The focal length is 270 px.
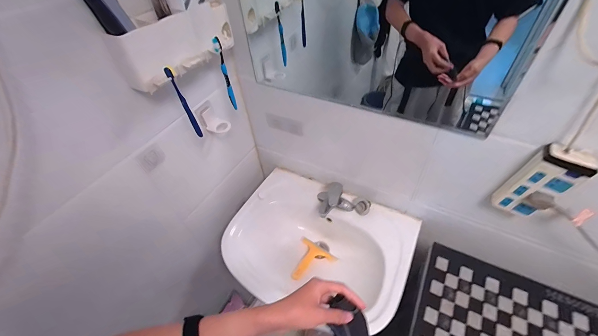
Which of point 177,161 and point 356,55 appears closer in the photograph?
point 177,161

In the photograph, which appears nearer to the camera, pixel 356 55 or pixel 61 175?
pixel 61 175

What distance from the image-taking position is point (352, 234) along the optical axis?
93.1cm

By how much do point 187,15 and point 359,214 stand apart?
745 mm

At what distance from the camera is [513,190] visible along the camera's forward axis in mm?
593

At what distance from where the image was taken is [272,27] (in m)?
0.808

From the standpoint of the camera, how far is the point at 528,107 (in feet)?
1.747

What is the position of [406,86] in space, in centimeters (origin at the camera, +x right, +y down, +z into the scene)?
(51.7, -39.3, 128.5)

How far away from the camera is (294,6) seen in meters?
0.868

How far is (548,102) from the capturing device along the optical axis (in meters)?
0.508

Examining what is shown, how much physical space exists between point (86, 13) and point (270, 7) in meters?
0.496

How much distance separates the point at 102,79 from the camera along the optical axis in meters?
0.576

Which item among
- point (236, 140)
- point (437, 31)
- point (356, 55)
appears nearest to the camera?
point (236, 140)

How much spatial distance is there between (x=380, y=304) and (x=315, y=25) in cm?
113.3

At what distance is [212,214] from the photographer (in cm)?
96.0

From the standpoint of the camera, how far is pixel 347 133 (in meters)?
0.824

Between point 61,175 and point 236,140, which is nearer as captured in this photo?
point 61,175

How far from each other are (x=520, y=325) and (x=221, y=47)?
3.042ft

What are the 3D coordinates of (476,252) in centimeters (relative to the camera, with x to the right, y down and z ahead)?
(53.8, 25.7, 81.4)

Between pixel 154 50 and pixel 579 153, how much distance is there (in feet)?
2.800

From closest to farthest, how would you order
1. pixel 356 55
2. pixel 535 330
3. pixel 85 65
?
pixel 85 65
pixel 535 330
pixel 356 55

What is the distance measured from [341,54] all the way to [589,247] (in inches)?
56.92

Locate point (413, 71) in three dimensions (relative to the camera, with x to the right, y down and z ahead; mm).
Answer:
(531, -448, 1237)
